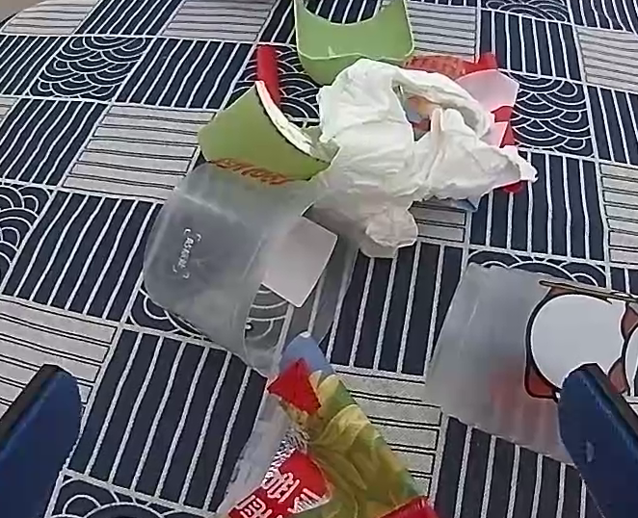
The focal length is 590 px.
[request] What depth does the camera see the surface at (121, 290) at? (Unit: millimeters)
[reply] 277 mm.
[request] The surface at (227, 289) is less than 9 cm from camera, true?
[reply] No
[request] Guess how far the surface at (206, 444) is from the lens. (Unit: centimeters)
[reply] I'd say 23.4 cm.
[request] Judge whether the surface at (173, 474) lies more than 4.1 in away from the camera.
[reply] Yes
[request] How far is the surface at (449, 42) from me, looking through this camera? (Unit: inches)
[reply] Roughly 15.1 in from the viewpoint.
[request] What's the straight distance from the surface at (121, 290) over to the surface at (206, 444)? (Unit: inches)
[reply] Looks like 3.5 in.
